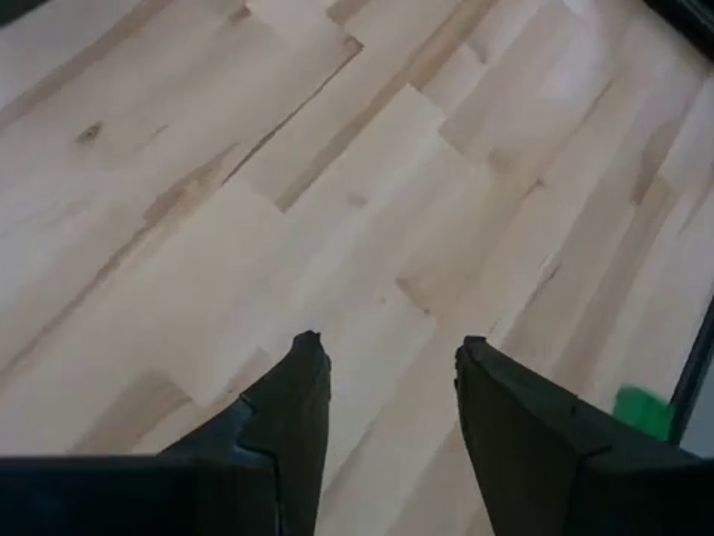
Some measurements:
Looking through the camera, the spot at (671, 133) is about 458 millimeters away.
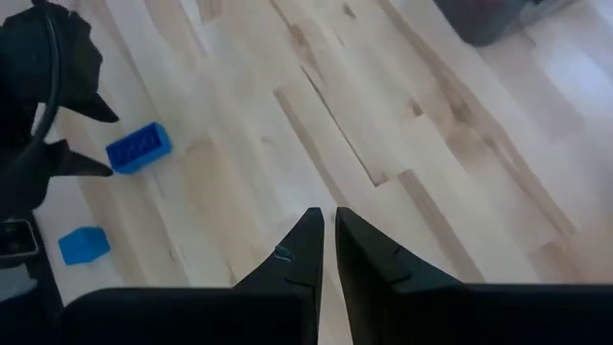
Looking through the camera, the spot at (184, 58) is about 384 millimeters away.
